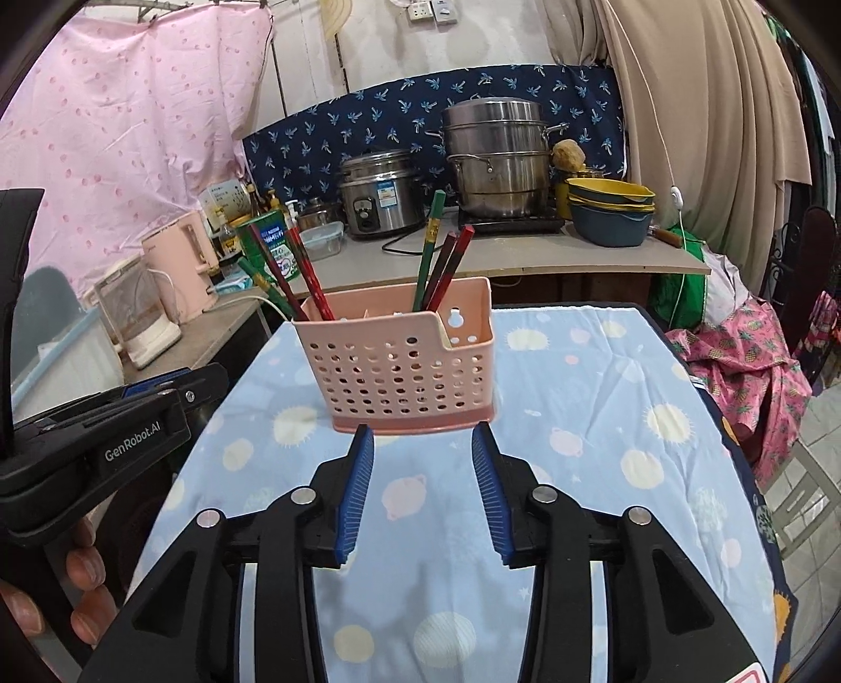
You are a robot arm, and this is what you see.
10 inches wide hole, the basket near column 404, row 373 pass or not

Yes

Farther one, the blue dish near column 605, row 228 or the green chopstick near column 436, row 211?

The blue dish

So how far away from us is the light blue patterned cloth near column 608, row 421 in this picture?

12.2 inches

